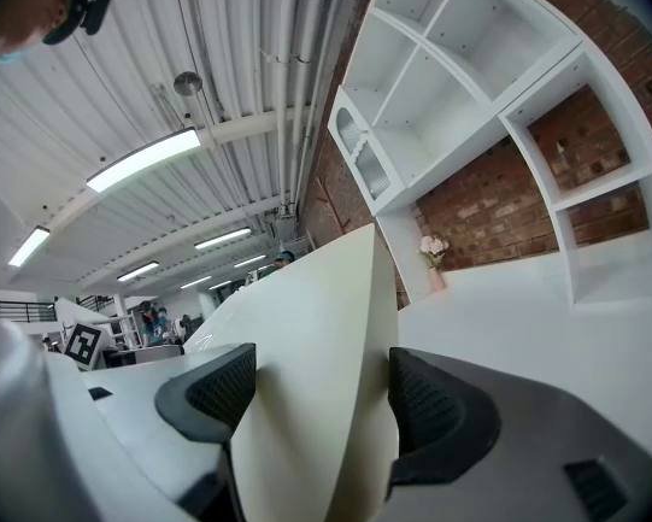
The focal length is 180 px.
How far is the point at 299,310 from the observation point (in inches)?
4.54

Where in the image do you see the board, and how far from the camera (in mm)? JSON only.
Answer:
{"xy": [313, 415], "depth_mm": 62}

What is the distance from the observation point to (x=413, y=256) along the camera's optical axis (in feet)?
3.130

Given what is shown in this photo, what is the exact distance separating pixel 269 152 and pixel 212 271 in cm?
372.3

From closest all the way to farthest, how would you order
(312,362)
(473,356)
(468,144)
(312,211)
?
(312,362)
(473,356)
(468,144)
(312,211)

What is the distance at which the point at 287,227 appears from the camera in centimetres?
439.6

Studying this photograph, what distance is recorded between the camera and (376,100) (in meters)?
0.730

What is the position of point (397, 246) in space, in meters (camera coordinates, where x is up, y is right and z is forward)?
(0.077, 0.381, 0.944)

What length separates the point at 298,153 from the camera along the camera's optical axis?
2.044 meters

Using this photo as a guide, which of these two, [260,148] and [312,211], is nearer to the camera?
[260,148]

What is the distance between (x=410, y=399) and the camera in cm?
6.2

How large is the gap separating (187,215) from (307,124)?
8.961 ft

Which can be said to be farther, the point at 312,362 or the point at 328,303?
the point at 328,303

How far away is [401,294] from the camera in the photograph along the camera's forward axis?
1498 mm

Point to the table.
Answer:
(536, 306)

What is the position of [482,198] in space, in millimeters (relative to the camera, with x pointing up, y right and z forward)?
(274, 690, 640)

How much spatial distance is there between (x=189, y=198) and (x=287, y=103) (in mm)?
2192

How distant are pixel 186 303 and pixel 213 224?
9.586 ft

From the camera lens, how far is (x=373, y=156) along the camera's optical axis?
76.6 cm
